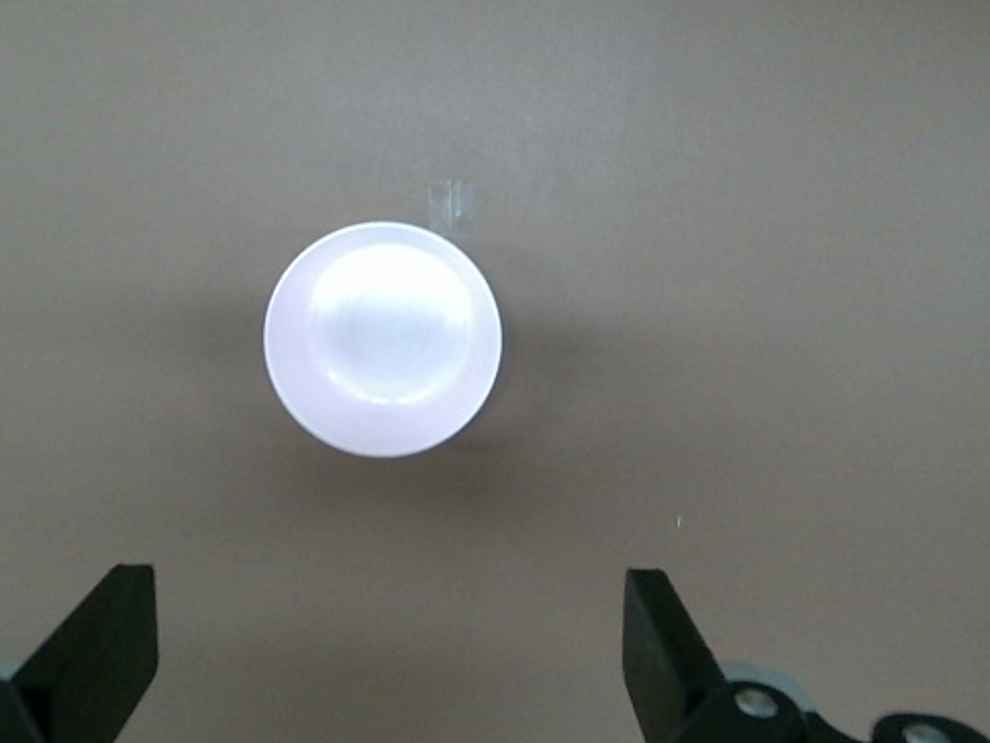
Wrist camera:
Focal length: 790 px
Question: Tell me the horizontal and vertical moves to align the end effector with the white bowl at (384,317). Answer in a sentence.
Answer: To face the white bowl at (384,317) head-on, the hand should translate 2.3 cm to the left and 1.9 cm up.

Question: If the end effector travels 20 cm straight along where it's pointed, does it stop short of the white bowl at (384,317)? True or false?
Answer: True

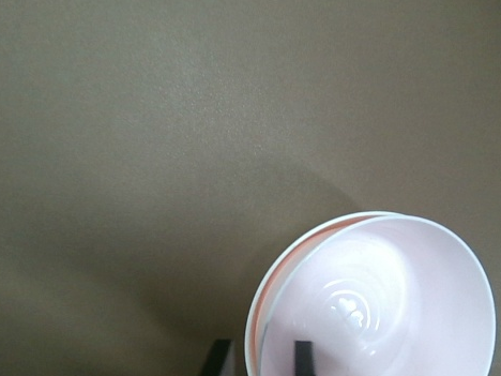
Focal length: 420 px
Question: Tell me the horizontal and vertical moves to align the end effector with the white bowl at (389,295). Answer in a sentence.
Answer: To face the white bowl at (389,295) head-on, the hand should translate 6.3 cm to the right and 1.2 cm up.

Question: If the end effector travels 4 cm straight along where it's pointed, does it stop short of the white bowl at (389,295)? True or false?
Answer: True

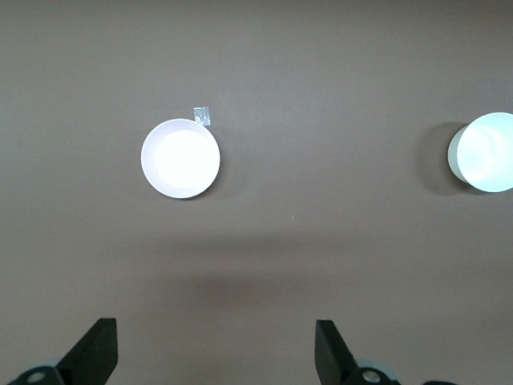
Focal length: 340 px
Question: Tell me the horizontal and vertical moves to align the end effector with the white bowl at (179,157). Answer in a sentence.
Answer: To face the white bowl at (179,157) head-on, the hand should translate 8.7 cm to the left and 9.7 cm up.

Question: If the end effector travels 57 cm straight along where it's pointed, does it stop short of the white bowl at (179,157)? True or false?
Answer: False

